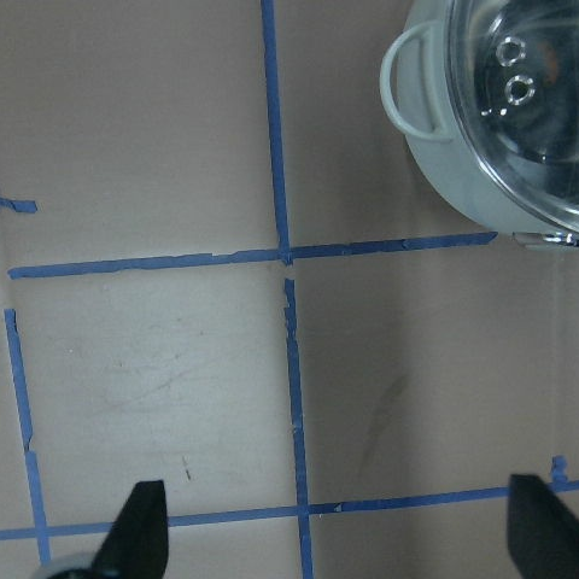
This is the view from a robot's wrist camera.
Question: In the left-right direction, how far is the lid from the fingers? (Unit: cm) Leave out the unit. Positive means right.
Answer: 19.8

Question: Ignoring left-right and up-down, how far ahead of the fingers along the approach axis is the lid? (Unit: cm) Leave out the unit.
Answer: 27.9

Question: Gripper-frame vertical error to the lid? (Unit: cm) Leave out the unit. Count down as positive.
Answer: -15.8

